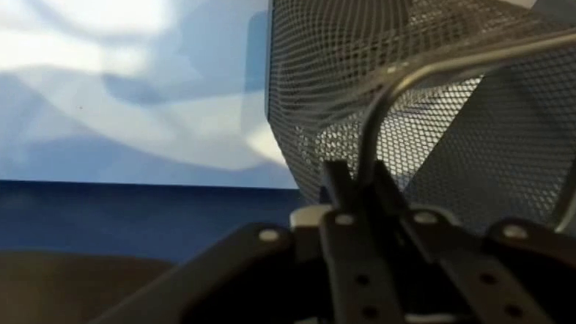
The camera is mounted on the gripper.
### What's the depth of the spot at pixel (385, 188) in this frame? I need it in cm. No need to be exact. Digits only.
15

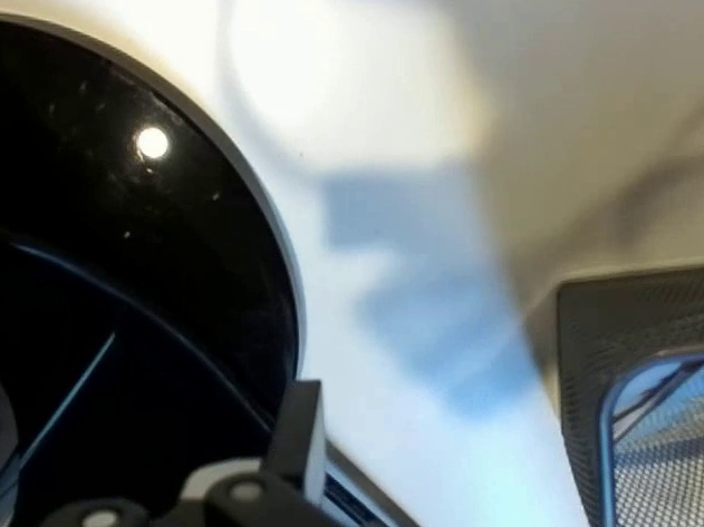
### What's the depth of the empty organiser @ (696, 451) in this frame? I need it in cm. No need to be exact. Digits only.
33

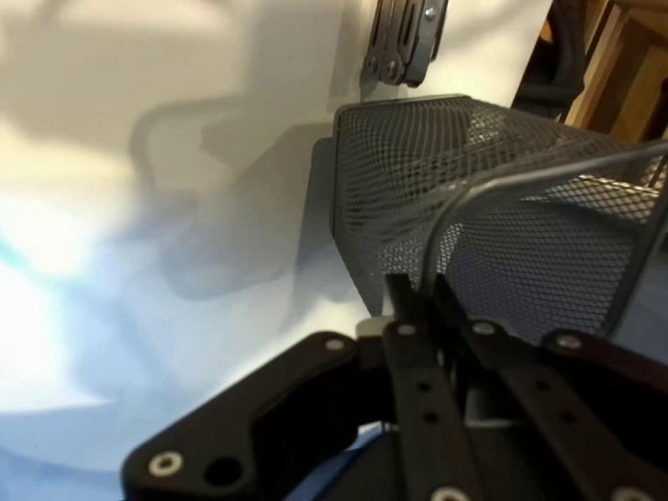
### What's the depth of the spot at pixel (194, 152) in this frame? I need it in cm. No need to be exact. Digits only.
23

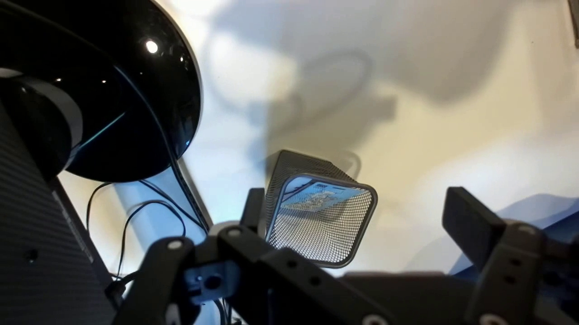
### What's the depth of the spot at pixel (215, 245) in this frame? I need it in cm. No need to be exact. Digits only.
11

